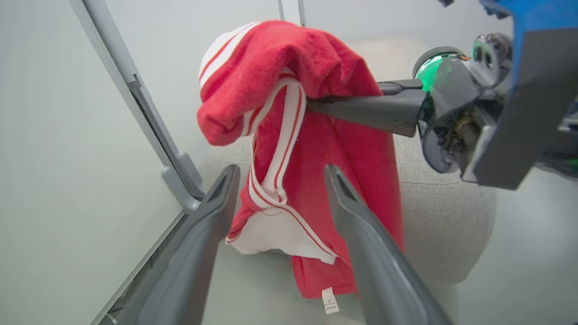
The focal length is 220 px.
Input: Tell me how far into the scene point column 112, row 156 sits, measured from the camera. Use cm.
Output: 52.6 cm
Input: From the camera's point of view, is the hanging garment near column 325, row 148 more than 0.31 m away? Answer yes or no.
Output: No
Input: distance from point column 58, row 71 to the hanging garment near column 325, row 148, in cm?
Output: 57.2 cm
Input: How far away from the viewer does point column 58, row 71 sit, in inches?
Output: 16.5 in
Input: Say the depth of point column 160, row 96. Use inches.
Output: 25.3 in
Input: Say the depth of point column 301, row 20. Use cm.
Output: 135.7 cm
